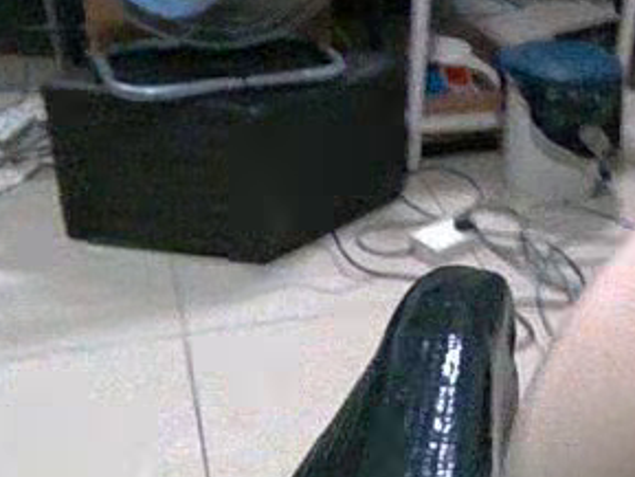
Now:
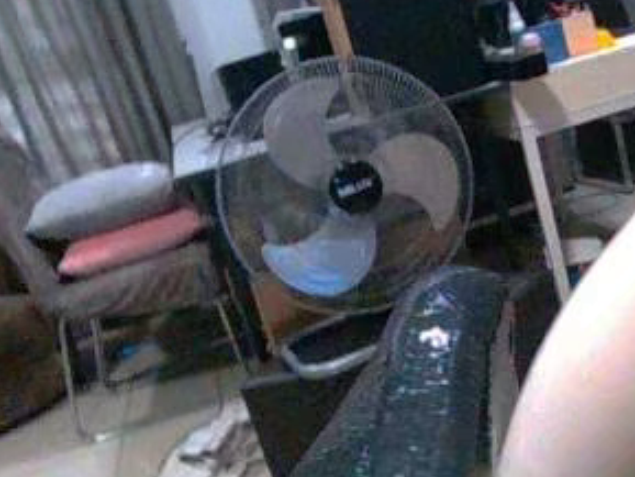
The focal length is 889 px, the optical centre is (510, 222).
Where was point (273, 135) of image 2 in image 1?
out of view
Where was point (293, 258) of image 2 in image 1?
out of view
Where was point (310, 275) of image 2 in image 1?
out of view
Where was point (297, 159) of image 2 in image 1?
out of view
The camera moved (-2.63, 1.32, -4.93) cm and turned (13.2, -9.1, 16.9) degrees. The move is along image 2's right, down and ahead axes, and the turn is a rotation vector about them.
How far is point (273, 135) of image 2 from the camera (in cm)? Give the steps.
Same point in image 1: out of view, so can't triangulate
Estimated depth ≈ 132.9 cm
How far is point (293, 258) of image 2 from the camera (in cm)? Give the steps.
Same point in image 1: out of view, so can't triangulate
Estimated depth ≈ 134.6 cm
